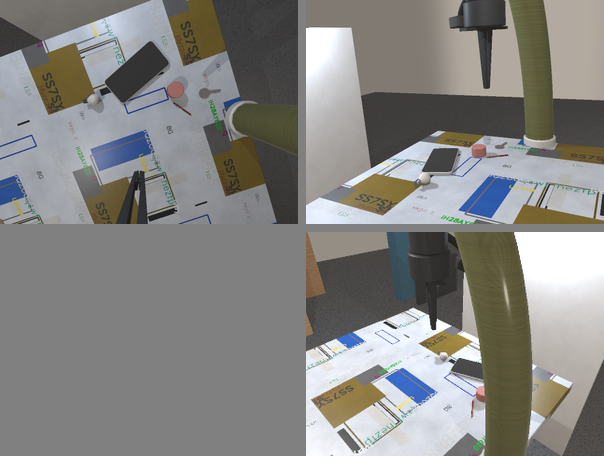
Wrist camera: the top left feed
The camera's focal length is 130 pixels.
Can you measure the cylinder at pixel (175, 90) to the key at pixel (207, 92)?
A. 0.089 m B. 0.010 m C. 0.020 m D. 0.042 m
A. 0.089 m
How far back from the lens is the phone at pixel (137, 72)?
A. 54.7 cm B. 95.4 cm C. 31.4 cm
C. 31.4 cm
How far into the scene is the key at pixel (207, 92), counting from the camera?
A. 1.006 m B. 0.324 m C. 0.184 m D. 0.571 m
B. 0.324 m
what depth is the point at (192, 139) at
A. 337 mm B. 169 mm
A. 337 mm
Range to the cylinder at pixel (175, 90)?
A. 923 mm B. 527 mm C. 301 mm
C. 301 mm
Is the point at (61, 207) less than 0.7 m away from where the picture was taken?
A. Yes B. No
A. Yes
